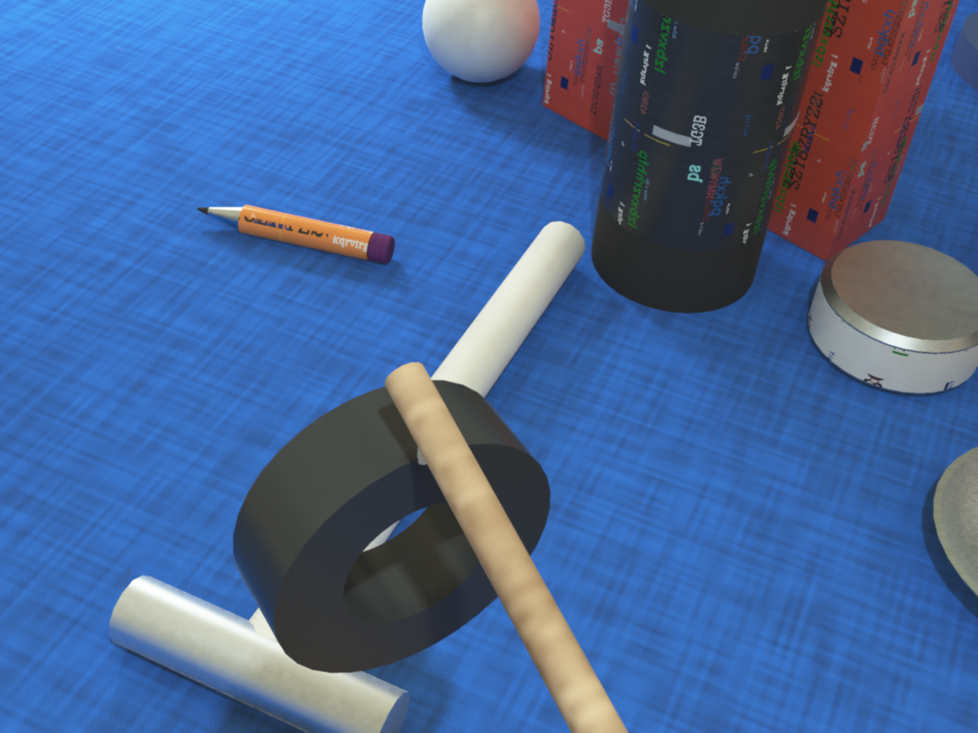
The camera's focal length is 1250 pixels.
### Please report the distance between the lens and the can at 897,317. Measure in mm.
around 589 millimeters

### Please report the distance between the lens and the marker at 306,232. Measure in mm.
around 646 millimeters

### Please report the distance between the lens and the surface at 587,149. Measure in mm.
around 744 millimeters

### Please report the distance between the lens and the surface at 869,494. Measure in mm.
around 552 millimeters

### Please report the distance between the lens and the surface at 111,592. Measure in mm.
around 488 millimeters

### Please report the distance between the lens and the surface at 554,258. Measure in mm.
around 624 millimeters

